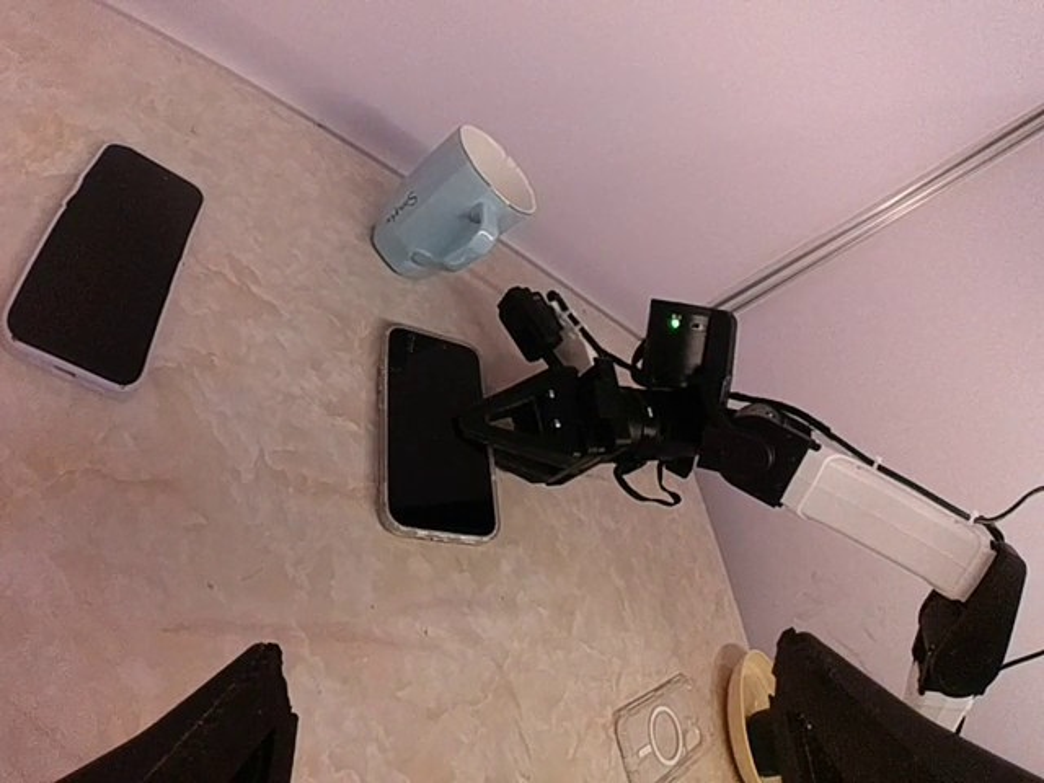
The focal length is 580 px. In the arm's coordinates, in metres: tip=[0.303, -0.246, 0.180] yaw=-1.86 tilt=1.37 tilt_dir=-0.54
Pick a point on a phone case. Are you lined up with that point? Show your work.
Phone case: pixel (389, 522)
Where the gripper would land if it went straight down: (188, 730)
Error right in the image: about 0.079 m
Error up in the image: about 0.141 m
Image right, in the arm's axes = (cos(yaw), sin(yaw)) = (cos(-1.86), sin(-1.86)) = (-0.285, -0.958)
Image up, in the arm's axes = (-sin(yaw), cos(yaw)) = (0.958, -0.285)
Move = error right * image right + error up * image up = 0.079 * (-0.285, -0.958) + 0.141 * (0.958, -0.285) = (0.113, -0.116) m
New position = tip + move = (0.303, -0.246) + (0.113, -0.116) = (0.416, -0.362) m
Length of the move = sqrt(0.113^2 + (-0.116)^2) = 0.162 m
Lined up (within 0.02 m)? 0.162 >= 0.02, so no
